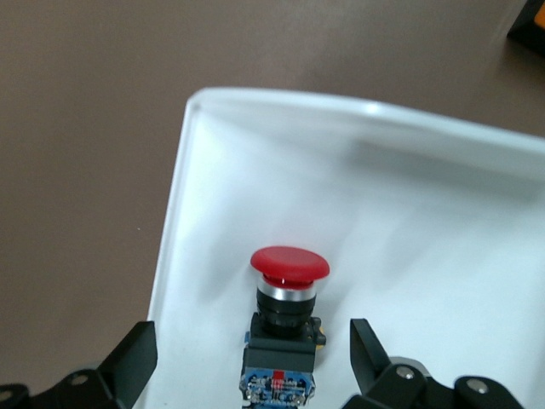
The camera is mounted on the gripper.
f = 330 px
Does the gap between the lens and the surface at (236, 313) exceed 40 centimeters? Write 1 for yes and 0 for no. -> 0
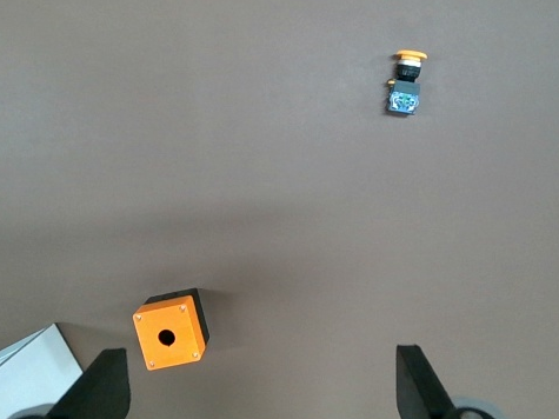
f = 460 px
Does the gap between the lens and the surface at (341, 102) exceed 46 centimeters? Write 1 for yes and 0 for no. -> 1
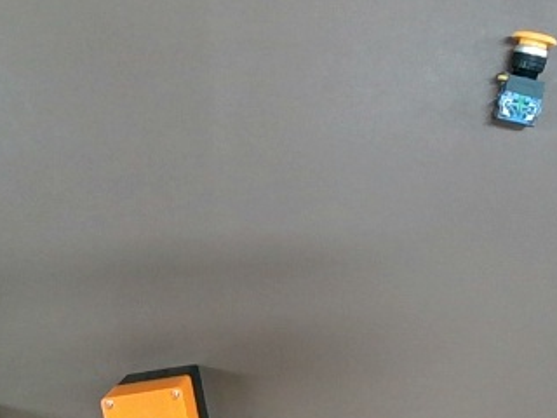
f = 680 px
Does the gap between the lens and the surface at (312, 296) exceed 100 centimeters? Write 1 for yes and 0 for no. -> 0
